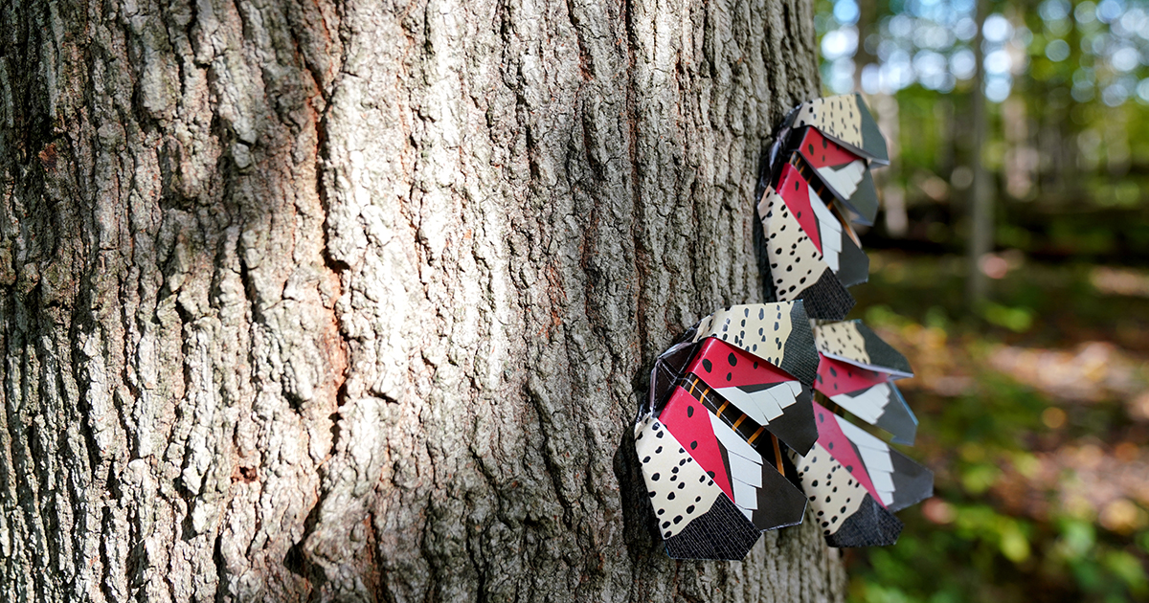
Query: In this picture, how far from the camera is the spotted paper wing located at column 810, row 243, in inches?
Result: Its depth is about 16.9 inches.
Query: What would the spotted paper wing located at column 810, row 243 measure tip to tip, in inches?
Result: 3.6 inches.
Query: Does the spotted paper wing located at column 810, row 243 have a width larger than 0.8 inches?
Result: yes
